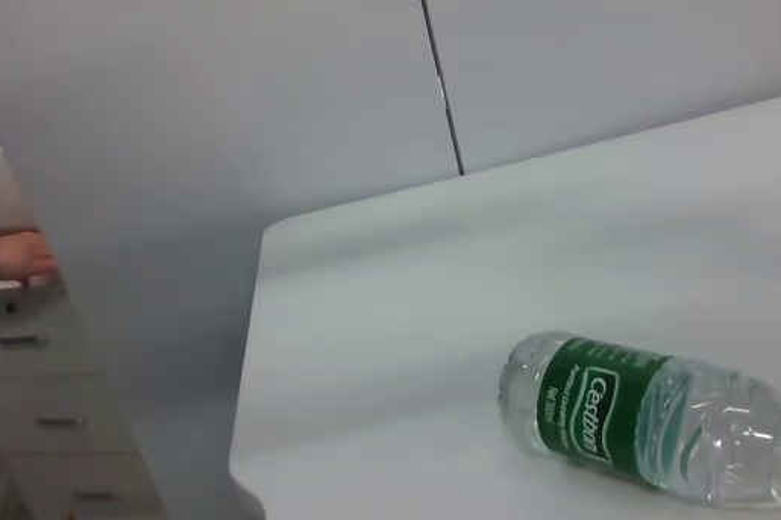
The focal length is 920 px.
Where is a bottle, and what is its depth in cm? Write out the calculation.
Pixel: (695, 429)
Endpoints: (678, 494), (714, 365)
Size in pixels = √((714 - 678)² + (494 - 365)²) = 134 px
True size ≈ 5.9 cm
Depth = focal length · true size / size in pixels = 920 · 5.9 / 134 = 40.5 cm
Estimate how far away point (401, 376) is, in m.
0.574
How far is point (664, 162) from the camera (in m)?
0.815
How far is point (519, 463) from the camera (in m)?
0.471
